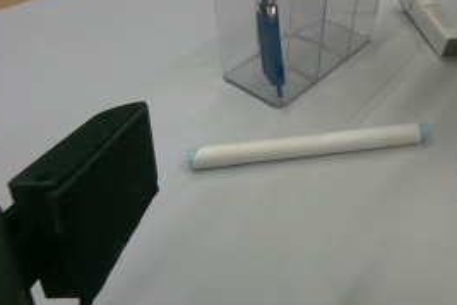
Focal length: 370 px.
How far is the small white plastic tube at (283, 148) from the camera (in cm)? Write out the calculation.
Real size ≈ 14.8 cm
Endpoints: (189, 159), (430, 132)
Size in the image = √((430 − 189)² + (159 − 132)²) = 243 px
Distance from the camera = focal length × real size ÷ size in the image = 370 × 14.8 ÷ 243 = 22.5 cm
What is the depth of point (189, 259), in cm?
18.0
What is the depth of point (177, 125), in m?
0.24
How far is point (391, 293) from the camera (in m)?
0.17
